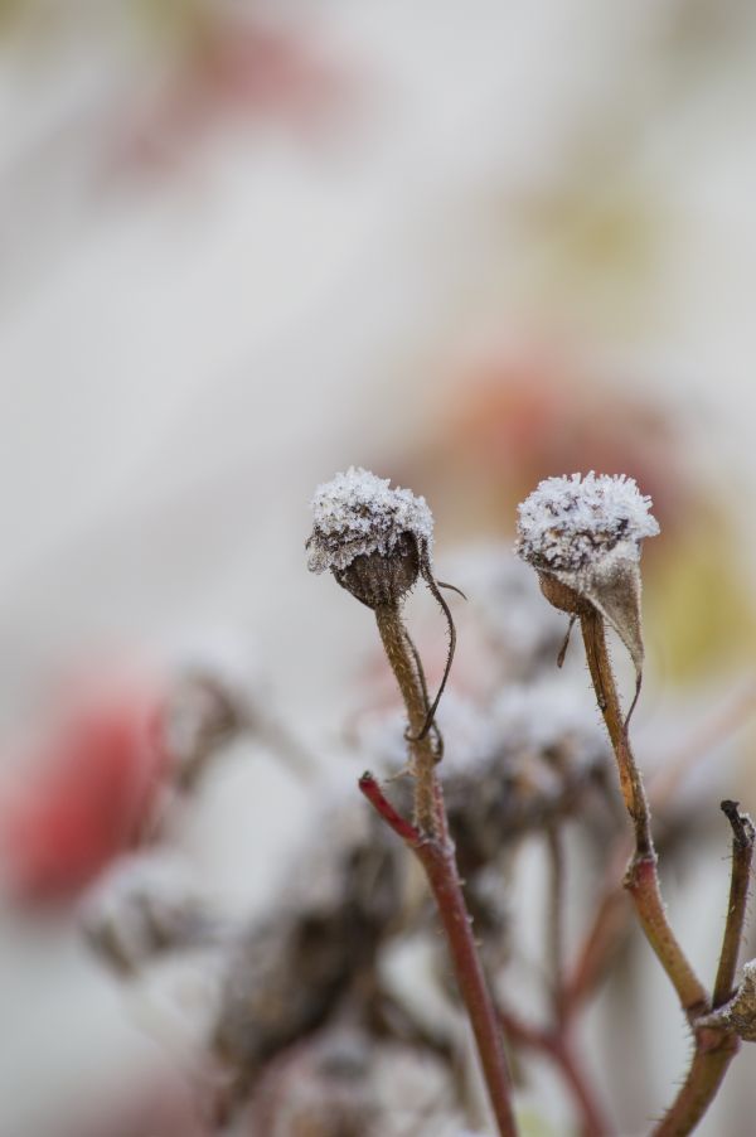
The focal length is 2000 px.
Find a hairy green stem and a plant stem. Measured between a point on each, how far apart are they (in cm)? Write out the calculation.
Hairy green stem: at (416, 712), depth ≈ 14.4 cm
Plant stem: at (641, 826), depth ≈ 14.1 cm
Difference in the image plane ≈ 1.8 cm
Depth difference = 14.4 − 14.1 = 0.3 cm
Straight-line distance = √(difference in the image plane² + depth difference²) = √(1.8² + 0.3²) = 1.8 cm
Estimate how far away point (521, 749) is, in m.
0.17
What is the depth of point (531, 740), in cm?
17.2
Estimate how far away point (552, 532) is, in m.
0.13
